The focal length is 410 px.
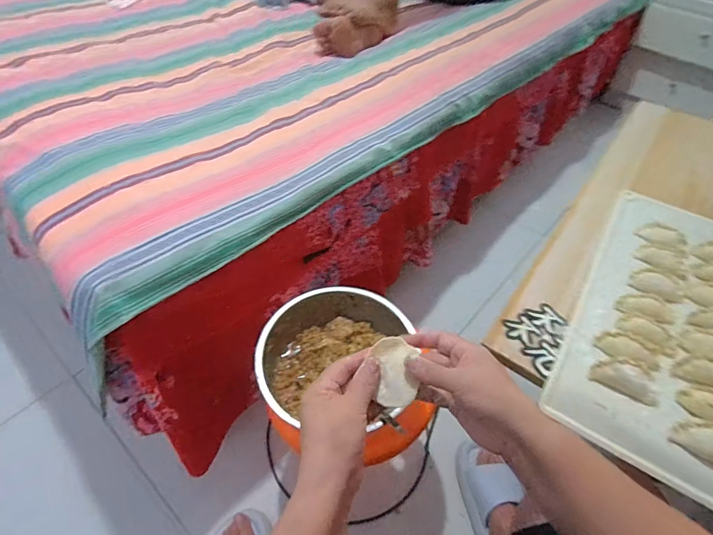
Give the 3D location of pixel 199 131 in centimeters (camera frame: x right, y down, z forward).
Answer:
(-27.2, -23.5, 71.9)

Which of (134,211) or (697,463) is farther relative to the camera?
(134,211)

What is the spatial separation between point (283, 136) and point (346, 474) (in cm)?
59.4

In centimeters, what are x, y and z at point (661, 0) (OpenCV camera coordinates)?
(106.8, -93.4, 143.5)

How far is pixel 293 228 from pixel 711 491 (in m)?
0.588

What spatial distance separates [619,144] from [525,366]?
18.09 inches

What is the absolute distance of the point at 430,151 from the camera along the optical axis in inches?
35.26

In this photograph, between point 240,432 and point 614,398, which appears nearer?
point 614,398

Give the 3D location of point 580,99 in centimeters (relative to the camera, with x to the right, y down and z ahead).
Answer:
(78.3, -58.8, 143.8)

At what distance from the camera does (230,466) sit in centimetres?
85.6

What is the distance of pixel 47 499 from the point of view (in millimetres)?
1125

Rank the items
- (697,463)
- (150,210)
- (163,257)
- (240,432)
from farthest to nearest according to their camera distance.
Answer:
1. (240,432)
2. (150,210)
3. (163,257)
4. (697,463)

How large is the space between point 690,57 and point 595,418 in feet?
5.708

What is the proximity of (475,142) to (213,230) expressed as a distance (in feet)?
2.336

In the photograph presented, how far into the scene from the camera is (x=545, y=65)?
46.04 inches

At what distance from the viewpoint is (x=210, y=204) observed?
677mm

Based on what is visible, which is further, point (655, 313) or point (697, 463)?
point (655, 313)

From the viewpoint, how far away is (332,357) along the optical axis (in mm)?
624

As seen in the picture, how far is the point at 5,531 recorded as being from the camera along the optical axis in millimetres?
1023

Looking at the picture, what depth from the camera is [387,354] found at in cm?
38.8

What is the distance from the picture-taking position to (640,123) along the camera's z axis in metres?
0.657

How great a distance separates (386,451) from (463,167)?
717mm

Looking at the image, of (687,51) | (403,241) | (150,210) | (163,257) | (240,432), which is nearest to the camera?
(163,257)
